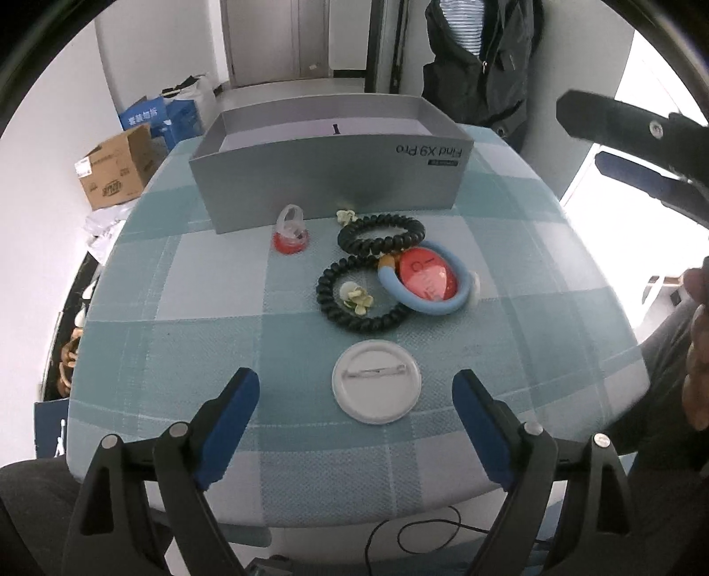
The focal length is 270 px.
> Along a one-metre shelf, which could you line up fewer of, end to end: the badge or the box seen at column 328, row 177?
the box
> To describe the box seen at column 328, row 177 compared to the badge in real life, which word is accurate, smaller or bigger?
bigger
